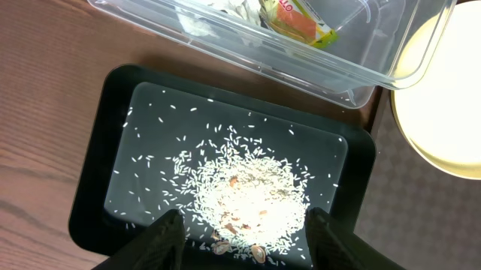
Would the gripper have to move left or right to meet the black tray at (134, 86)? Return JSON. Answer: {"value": "left"}
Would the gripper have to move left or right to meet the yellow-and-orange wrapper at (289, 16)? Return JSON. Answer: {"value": "right"}
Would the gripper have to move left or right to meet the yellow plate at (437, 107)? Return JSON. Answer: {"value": "right"}
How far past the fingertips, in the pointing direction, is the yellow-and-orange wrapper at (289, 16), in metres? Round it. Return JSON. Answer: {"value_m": 0.21}
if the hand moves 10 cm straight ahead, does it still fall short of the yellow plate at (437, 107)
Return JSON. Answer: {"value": true}
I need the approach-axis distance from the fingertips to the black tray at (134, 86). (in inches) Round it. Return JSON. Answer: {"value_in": 7}
